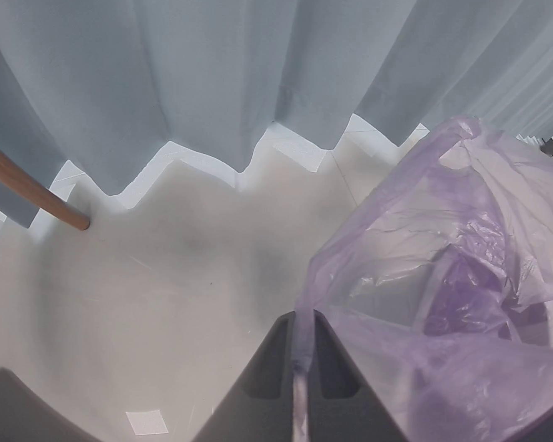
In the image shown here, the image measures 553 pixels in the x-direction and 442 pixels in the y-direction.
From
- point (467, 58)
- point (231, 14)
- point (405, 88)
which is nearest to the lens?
point (231, 14)

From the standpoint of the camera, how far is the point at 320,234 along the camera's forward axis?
14.52 inches

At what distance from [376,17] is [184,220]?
1.281ft

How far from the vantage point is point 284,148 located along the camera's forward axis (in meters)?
0.424

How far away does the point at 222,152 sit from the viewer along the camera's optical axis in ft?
1.025

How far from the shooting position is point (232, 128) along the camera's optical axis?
0.261 meters

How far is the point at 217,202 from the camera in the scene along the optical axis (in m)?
0.363

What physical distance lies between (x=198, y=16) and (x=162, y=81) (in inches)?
4.75

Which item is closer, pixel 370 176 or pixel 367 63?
pixel 367 63

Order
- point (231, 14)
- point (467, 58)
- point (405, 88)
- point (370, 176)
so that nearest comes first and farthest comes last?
point (231, 14) → point (467, 58) → point (405, 88) → point (370, 176)

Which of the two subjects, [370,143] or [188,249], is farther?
[370,143]

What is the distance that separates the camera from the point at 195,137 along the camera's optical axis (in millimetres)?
310

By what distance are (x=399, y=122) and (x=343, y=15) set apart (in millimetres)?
278

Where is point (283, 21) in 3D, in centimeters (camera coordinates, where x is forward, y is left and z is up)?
(19.6, -0.3, 23.8)

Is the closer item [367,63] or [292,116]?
[367,63]

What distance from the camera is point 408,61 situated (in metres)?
0.283

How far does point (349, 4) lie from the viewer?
0.168m

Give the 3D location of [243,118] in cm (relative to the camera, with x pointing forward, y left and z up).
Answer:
(24.9, 4.2, 12.6)

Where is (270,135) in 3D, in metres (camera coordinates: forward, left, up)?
(0.428, 0.013, 0.178)

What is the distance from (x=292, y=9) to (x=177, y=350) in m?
0.479

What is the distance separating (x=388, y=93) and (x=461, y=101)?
0.236 metres

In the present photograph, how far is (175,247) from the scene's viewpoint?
1.066ft

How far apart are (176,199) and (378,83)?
0.444 m
